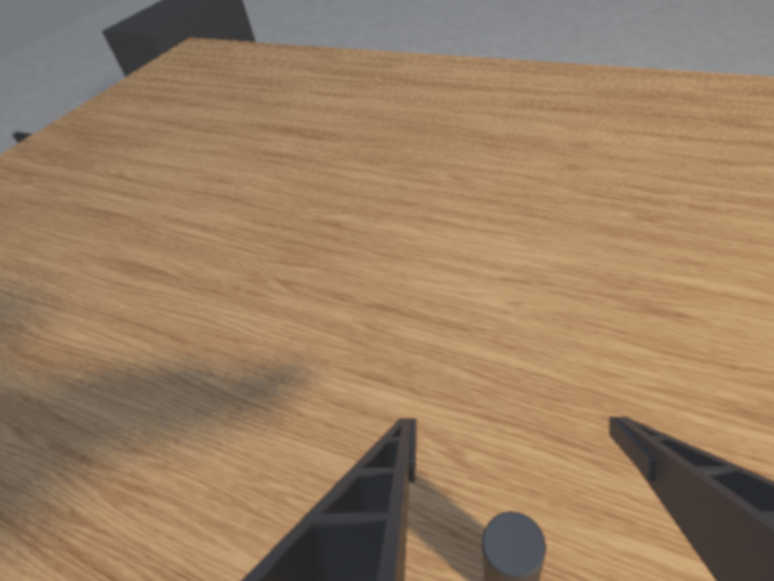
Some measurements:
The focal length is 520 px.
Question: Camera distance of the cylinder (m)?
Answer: 0.232 metres

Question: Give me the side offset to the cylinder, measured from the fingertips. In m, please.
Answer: right 0.011 metres

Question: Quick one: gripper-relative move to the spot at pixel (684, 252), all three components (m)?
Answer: right 0.192 metres, up 0.040 metres, forward 0.282 metres

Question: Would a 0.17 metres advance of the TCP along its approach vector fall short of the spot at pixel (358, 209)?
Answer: yep

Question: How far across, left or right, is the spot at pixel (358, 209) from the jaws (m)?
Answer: left 0.096 metres

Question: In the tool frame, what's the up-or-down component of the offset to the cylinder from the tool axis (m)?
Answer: down 0.084 metres

